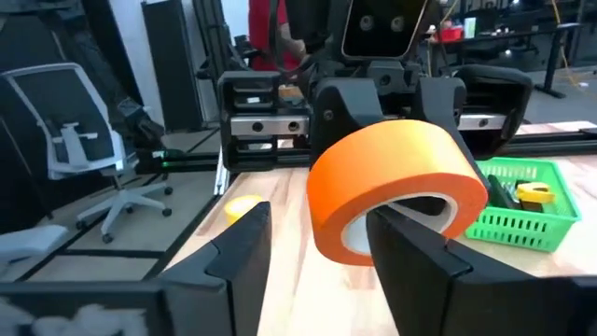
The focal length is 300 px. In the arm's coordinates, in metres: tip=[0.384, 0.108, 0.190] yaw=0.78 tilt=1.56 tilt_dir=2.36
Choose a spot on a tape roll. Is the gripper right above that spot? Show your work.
Tape roll: pixel (398, 161)
Going straight down, the gripper lands at: (327, 226)
Error right in the image ≈ 0.025 m
Error up in the image ≈ -0.006 m, after correcting for the viewing angle (in raw pixels, the point is above the landing spot)
Image right, in the arm's axes = (cos(yaw), sin(yaw)) = (cos(0.78), sin(0.78)) = (0.711, 0.703)
Image up, in the arm's axes = (-sin(yaw), cos(yaw)) = (-0.703, 0.711)
Move = error right × image right + error up × image up = 0.025 × (0.711, 0.703) + (-0.006) × (-0.703, 0.711) = (0.022, 0.013) m
Goal = tip + move = (0.384, 0.108) + (0.022, 0.013) = (0.406, 0.121) m
Distance to move = √(0.022² + 0.013²) = 0.026 m
Lined up (within 0.02 m)? 0.026 ≥ 0.02, so no
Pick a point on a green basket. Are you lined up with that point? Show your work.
Green basket: pixel (523, 229)
Going straight down, the gripper lands at: (327, 226)
Error right in the image ≈ 0.219 m
Error up in the image ≈ 0.196 m
Image right, in the arm's axes = (cos(yaw), sin(yaw)) = (cos(0.78), sin(0.78)) = (0.711, 0.703)
Image up, in the arm's axes = (-sin(yaw), cos(yaw)) = (-0.703, 0.711)
Move = error right × image right + error up × image up = 0.219 × (0.711, 0.703) + 0.196 × (-0.703, 0.711) = (0.018, 0.293) m
Goal = tip + move = (0.384, 0.108) + (0.018, 0.293) = (0.402, 0.401) m
Distance to move = √(0.018² + 0.293²) = 0.294 m
Lined up (within 0.02 m)? 0.294 ≥ 0.02, so no
